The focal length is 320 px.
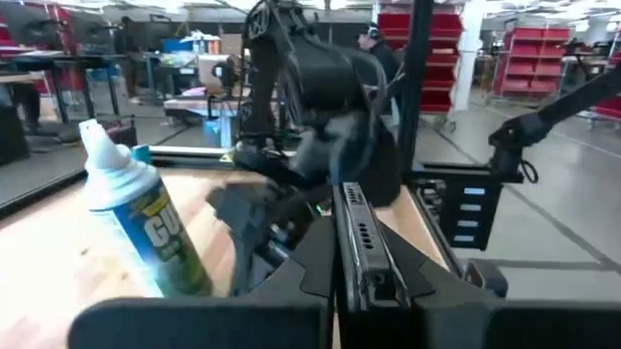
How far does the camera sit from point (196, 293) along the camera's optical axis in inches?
14.20

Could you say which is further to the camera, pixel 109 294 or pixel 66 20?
pixel 66 20

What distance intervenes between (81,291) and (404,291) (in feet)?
1.521

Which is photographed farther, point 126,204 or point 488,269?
point 488,269

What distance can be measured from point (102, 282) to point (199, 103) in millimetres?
1899

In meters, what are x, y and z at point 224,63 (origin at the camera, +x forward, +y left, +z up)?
(2.081, 0.553, 0.713)

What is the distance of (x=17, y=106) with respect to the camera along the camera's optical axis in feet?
10.313

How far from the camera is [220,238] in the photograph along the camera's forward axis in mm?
515

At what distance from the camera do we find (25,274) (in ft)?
1.384

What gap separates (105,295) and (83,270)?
7.1cm

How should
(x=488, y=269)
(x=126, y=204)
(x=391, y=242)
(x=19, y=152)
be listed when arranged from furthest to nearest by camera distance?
1. (x=19, y=152)
2. (x=488, y=269)
3. (x=126, y=204)
4. (x=391, y=242)

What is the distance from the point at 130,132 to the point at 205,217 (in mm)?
2699

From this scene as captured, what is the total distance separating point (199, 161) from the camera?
0.810 meters

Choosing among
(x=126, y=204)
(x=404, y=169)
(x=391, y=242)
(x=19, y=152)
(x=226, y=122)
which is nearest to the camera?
(x=391, y=242)

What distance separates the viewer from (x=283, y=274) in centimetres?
6.7

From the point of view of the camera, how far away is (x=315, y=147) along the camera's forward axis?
0.993 feet

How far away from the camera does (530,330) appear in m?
0.035

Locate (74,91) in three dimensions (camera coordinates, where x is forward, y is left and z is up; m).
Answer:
(3.752, 2.731, 0.964)

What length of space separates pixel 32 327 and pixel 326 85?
399 millimetres

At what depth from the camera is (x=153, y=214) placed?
31.7 centimetres

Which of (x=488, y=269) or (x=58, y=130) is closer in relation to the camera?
(x=488, y=269)

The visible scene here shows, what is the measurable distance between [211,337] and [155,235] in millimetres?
320

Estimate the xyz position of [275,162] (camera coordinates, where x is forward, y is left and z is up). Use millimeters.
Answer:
(333, 36, 13)
